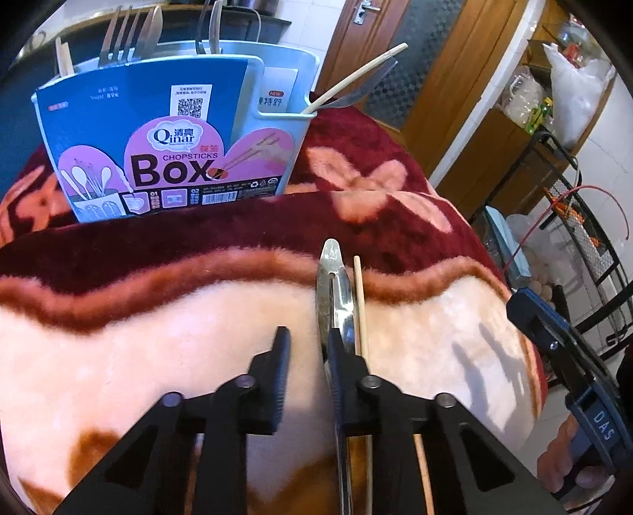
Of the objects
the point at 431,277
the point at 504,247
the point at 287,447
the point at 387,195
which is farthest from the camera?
the point at 504,247

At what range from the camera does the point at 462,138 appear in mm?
1063

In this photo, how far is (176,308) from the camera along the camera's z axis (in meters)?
0.115

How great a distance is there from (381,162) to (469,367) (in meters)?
0.250

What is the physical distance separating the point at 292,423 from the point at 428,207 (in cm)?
23.9

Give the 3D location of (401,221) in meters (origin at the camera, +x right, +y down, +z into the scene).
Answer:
(0.082, -0.045, 0.208)

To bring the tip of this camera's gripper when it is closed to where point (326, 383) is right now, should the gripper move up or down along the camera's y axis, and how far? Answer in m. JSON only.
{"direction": "down", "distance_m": 0.023}

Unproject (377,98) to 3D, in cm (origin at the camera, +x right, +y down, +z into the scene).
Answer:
(37.5, -96.8, 109.0)

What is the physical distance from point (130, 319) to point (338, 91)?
18.2 centimetres

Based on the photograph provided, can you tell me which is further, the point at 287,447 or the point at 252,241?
the point at 252,241

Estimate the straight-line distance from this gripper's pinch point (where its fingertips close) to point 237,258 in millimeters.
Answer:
62

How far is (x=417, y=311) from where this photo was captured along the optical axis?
0.158m

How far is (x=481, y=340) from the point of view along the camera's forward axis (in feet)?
0.521

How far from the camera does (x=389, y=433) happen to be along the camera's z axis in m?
0.054

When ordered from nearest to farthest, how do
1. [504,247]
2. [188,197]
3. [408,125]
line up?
[188,197], [504,247], [408,125]

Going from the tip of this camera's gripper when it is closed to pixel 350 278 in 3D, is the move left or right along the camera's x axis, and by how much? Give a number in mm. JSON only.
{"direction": "right", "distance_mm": 26}

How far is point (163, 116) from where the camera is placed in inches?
3.43

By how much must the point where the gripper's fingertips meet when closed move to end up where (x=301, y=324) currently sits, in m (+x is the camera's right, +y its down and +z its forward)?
(-0.005, -0.006, 0.001)

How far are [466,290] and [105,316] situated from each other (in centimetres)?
26.6

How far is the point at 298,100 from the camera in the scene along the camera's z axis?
6.09 inches

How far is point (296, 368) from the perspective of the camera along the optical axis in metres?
0.118

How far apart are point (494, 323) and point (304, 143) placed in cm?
27.1

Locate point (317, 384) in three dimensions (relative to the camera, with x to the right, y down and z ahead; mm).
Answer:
(3, 58, 115)

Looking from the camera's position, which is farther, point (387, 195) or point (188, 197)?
point (387, 195)

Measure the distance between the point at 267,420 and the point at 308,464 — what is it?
0.178 feet

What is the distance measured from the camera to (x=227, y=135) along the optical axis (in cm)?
11.7

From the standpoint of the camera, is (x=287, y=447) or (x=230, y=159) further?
(x=230, y=159)
